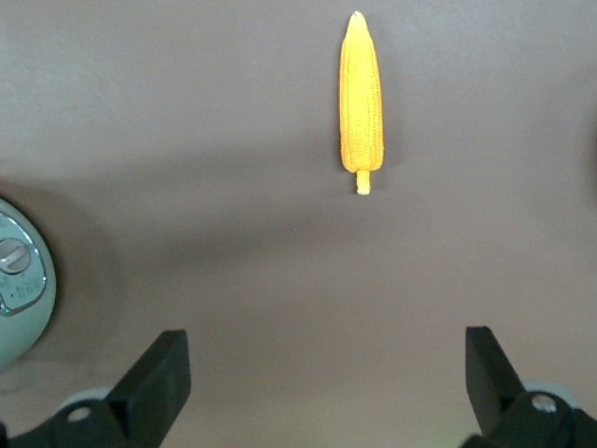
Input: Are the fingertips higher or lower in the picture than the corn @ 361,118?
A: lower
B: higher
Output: A
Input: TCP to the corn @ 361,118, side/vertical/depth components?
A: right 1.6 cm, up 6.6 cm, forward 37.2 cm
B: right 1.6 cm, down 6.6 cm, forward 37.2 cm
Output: A
